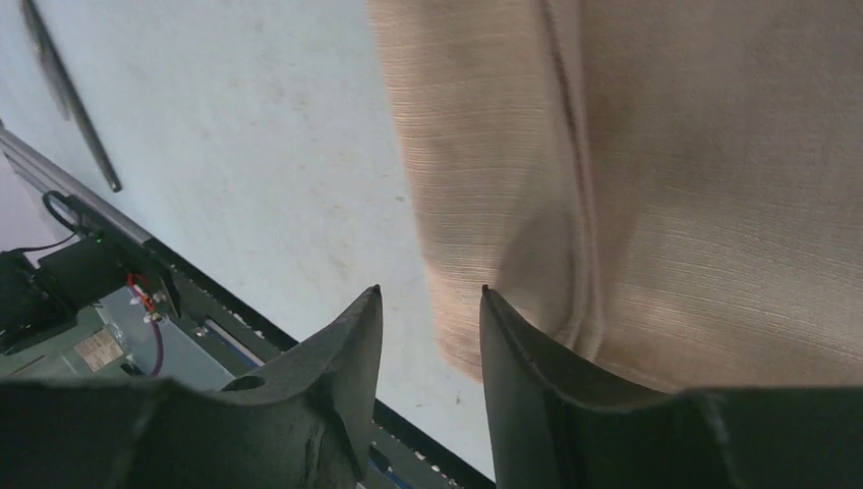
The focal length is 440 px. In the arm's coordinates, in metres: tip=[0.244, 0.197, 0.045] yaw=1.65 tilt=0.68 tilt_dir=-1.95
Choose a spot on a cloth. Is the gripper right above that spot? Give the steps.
Cloth: pixel (630, 131)
Going straight down, the gripper lands at: (457, 269)
Error right in the image ≈ 0.043 m
Error up in the image ≈ 0.056 m
Image right, in the arm's axes = (cos(yaw), sin(yaw)) = (cos(1.65), sin(1.65)) = (-0.079, 0.997)
Image up, in the arm's axes = (-sin(yaw), cos(yaw)) = (-0.997, -0.079)
Move = error right × image right + error up × image up = 0.043 × (-0.079, 0.997) + 0.056 × (-0.997, -0.079) = (-0.059, 0.038) m
Goal = tip + move = (0.244, 0.197) + (-0.059, 0.038) = (0.185, 0.235) m
Length of the move = √((-0.059)² + 0.038²) = 0.070 m
Lined up (within 0.02 m)? 0.070 ≥ 0.02, so no
